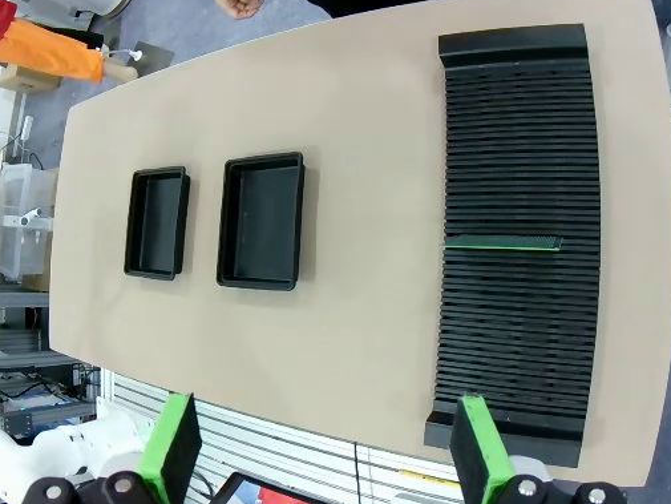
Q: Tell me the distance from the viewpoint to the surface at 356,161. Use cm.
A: It's about 62.5 centimetres away.
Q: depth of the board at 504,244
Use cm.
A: Approximately 50.2 centimetres.
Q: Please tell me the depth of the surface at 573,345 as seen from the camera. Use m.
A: The camera is 0.458 metres from the surface at 573,345.
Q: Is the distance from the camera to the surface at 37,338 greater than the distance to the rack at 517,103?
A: yes
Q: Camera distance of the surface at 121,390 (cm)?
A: I'd estimate 105.4 centimetres.
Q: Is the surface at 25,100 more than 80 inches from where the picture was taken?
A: yes
